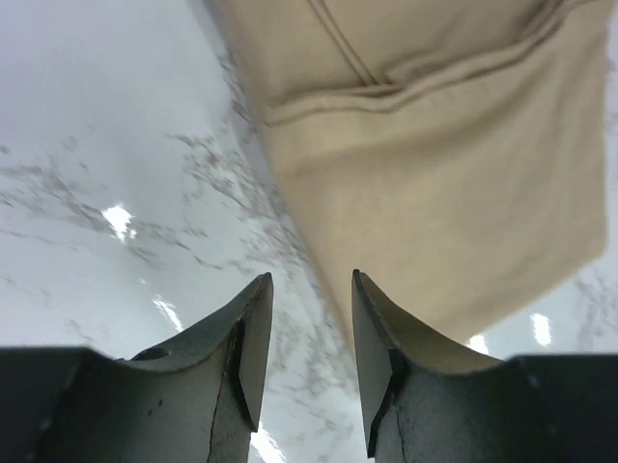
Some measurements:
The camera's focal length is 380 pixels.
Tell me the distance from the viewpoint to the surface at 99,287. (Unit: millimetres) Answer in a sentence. The surface at 99,287 lies at roughly 194 millimetres from the camera.
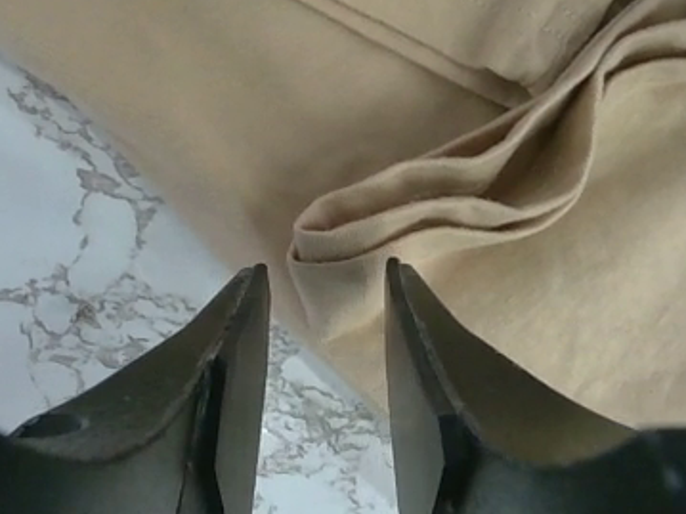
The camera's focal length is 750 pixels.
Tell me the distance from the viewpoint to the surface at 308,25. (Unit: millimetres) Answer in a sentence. The surface at 308,25 lies at roughly 166 millimetres from the camera.
